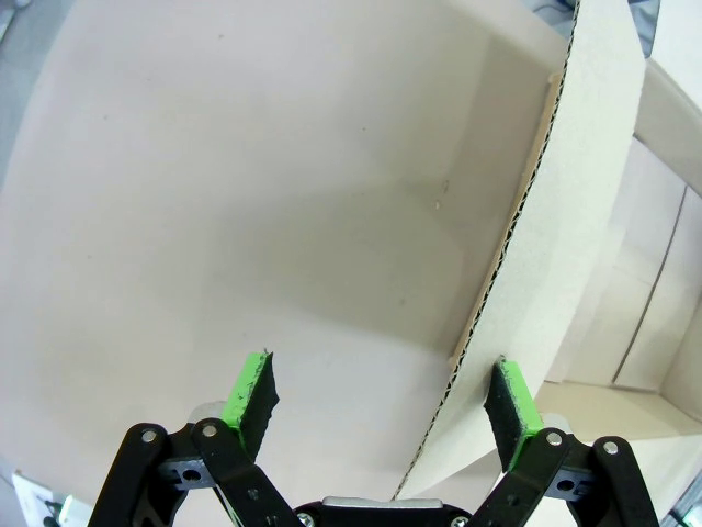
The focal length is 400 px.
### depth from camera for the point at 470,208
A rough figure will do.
about 291 mm

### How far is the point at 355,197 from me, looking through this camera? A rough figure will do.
about 274 mm

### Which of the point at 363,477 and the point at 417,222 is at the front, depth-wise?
the point at 417,222

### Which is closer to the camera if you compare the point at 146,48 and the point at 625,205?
the point at 146,48

